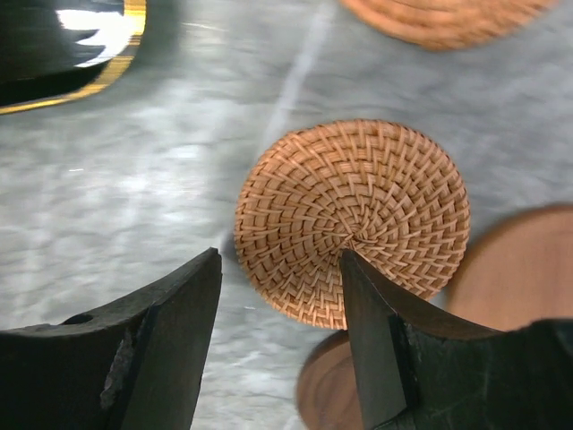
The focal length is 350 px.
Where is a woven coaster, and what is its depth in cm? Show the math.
Pixel: (354, 219)
Edges: (239, 259), (461, 178)
Size in pixels = sqrt((461 - 239)^2 + (259 - 178)^2) = 236 px
Real size ≈ 9.6 cm
Distance from the camera = focal length * real size / size in pixels = 350 * 9.6 / 236 = 14.2 cm
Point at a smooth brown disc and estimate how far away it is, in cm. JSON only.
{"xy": [515, 269], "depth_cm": 15.4}
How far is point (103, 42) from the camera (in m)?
0.121
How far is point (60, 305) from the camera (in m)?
0.167
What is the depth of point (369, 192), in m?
0.138
